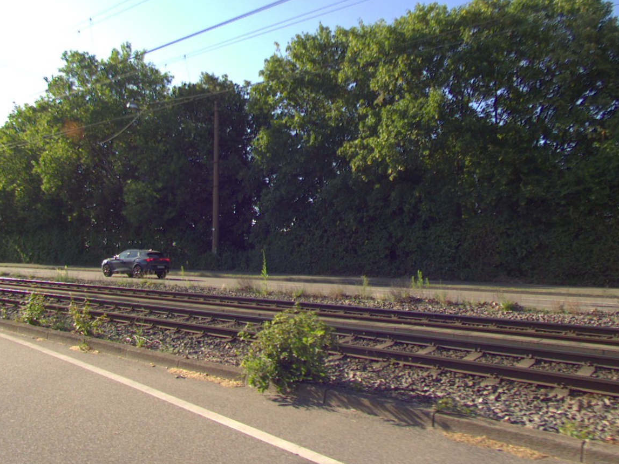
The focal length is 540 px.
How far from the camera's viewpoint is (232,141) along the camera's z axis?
41.5 metres

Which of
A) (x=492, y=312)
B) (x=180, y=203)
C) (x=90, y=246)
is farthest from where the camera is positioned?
(x=90, y=246)

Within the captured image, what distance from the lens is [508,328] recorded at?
34.7 feet

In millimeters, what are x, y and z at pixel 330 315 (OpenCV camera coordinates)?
(404, 1651, 11053)

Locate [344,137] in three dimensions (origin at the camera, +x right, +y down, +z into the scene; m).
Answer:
(2.21, -6.06, 36.07)

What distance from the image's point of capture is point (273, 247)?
3410cm

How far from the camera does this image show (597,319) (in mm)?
10968

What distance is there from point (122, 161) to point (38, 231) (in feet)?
53.4

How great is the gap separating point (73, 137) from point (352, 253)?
23887 millimetres

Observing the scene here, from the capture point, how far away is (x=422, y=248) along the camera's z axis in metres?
28.6

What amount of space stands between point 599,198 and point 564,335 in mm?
15923

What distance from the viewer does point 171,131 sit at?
131 feet

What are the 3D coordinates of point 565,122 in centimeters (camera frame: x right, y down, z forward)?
(1143, -479, 2546)

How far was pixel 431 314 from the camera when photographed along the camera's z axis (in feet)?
37.5

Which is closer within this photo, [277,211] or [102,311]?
[102,311]

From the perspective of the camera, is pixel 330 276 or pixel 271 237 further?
pixel 271 237

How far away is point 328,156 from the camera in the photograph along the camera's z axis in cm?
3881

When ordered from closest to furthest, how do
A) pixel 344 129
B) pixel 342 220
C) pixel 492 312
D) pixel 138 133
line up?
1. pixel 492 312
2. pixel 342 220
3. pixel 344 129
4. pixel 138 133

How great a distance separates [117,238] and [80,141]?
10.8 m

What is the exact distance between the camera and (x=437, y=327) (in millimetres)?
9833

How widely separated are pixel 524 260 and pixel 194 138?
24.1 m

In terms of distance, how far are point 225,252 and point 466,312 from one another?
28813mm

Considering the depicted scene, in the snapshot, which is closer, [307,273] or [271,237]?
[307,273]
